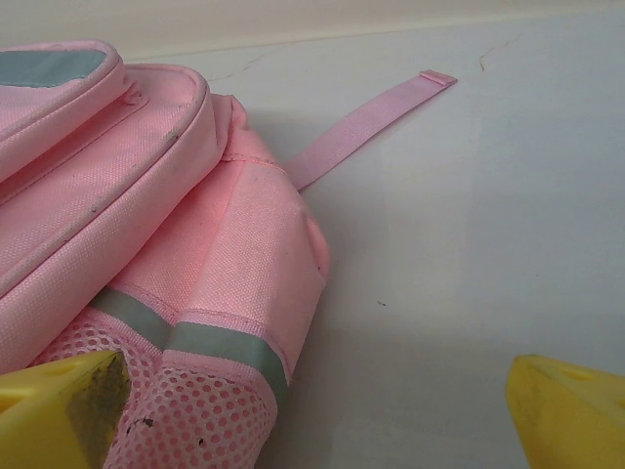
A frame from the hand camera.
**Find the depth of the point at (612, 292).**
164 mm

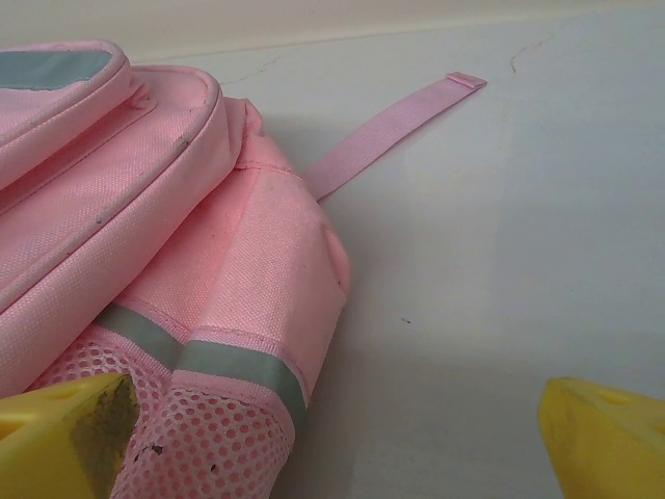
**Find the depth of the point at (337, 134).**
288 mm

